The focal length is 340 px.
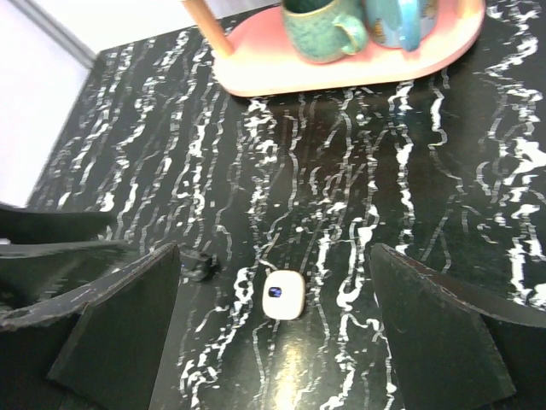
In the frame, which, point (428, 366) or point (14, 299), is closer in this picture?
point (428, 366)

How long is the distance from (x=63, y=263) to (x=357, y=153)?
0.34 meters

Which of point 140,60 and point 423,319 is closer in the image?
point 423,319

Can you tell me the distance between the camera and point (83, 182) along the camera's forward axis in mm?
628

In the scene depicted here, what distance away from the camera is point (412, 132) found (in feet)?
1.34

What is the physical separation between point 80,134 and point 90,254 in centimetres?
57.3

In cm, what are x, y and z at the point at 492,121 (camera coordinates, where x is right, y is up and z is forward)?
(24.5, 9.8, 37.5)

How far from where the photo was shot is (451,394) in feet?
0.26

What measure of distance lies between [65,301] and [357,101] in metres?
0.44

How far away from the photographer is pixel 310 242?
402mm

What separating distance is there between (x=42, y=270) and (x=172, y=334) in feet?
0.78

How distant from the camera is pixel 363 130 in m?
0.44

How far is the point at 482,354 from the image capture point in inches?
2.67

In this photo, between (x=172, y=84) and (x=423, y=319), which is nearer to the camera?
(x=423, y=319)

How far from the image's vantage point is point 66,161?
679mm

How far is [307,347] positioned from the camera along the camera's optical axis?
355 millimetres

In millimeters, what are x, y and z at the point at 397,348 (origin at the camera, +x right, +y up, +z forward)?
(43, -49, 117)

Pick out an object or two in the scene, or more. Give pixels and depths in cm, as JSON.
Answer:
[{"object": "case", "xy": [283, 295], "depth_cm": 36.5}]
